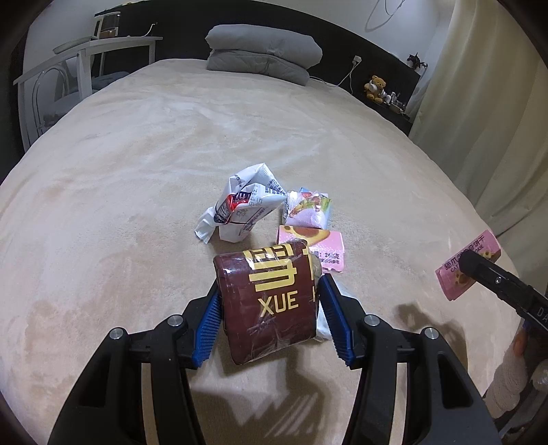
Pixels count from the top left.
<question>Would you say the spot at pixel (410,200) sits under 50cm away from the camera?</question>
<answer>Yep.</answer>
<question>Estimate the distance between the camera and the spot at pixel (226,386).</question>
<answer>Approx. 10.9cm.</answer>
<question>Find the depth of the spot at pixel (390,309).</question>
<answer>Approx. 18.1cm.</answer>
<question>Say how far the spot at pixel (410,200) is from the spot at pixel (333,263).</question>
<answer>Approx. 29.1cm.</answer>
<question>Need depth of the spot at pixel (342,395) from the camera.</question>
<answer>Approx. 11.7cm.</answer>
